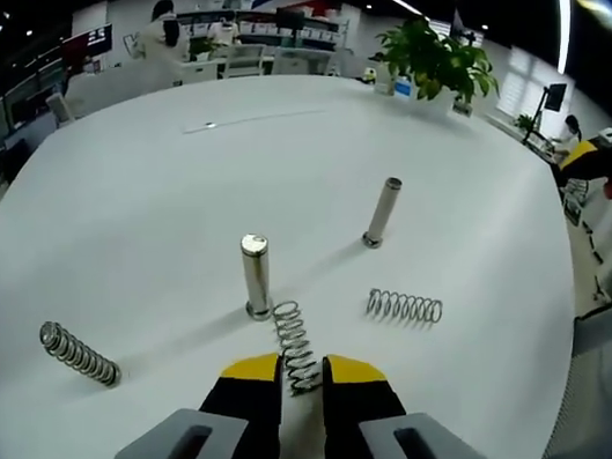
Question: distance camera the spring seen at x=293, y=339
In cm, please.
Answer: 12.8 centimetres

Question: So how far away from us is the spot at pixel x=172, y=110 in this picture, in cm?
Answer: 45.5 centimetres

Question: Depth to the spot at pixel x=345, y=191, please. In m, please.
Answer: 0.248 metres

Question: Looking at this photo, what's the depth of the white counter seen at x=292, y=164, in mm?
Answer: 279 millimetres

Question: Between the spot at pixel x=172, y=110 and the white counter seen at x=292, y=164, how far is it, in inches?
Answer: 15.5 inches

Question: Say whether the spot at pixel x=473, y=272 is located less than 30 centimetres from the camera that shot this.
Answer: yes

